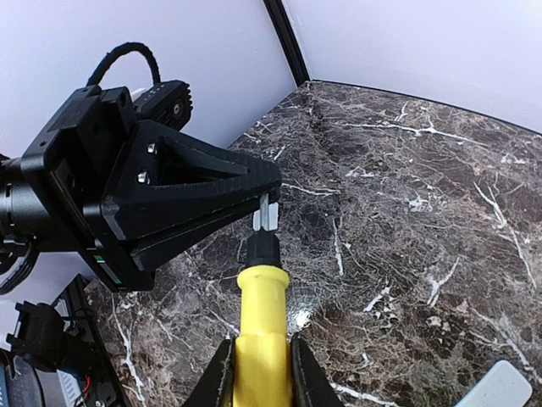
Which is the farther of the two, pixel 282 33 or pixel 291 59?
pixel 291 59

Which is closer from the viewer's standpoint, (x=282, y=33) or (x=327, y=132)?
(x=327, y=132)

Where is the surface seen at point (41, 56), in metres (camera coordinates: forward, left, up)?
(0.341, 0.368, 0.245)

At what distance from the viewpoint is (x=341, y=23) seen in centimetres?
51.6

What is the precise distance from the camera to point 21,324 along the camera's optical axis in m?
0.259

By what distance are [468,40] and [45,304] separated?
0.766 m

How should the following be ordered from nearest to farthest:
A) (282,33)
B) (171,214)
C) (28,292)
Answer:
(171,214) < (28,292) < (282,33)

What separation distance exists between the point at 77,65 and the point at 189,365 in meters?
0.502

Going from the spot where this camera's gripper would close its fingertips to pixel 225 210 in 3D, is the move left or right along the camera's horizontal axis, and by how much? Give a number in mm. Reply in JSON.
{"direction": "left", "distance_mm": 18}

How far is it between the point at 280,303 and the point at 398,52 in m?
0.565

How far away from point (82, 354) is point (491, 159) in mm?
678

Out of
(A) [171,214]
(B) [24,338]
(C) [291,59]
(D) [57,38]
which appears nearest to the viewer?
(A) [171,214]

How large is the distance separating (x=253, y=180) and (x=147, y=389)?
347mm

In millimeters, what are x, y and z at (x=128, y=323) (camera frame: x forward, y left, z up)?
(396, 212, -187)

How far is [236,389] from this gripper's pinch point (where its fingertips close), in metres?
0.023

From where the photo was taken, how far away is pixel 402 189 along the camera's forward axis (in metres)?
0.373

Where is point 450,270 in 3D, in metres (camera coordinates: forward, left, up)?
(0.277, -0.212, -0.076)

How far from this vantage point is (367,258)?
0.331 m

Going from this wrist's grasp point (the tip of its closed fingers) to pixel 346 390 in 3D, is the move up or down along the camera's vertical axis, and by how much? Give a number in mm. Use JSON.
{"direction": "down", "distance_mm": 135}

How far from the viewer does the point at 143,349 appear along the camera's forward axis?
1.165ft

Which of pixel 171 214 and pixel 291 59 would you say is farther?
pixel 291 59

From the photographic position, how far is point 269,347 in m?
0.080

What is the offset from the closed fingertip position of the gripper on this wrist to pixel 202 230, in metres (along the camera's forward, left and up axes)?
(0.042, 0.029, 0.040)

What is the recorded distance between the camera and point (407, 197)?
36.2cm

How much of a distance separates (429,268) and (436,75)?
37.8 centimetres

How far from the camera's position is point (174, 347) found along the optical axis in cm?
34.4

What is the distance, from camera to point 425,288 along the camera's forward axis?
27.7 centimetres
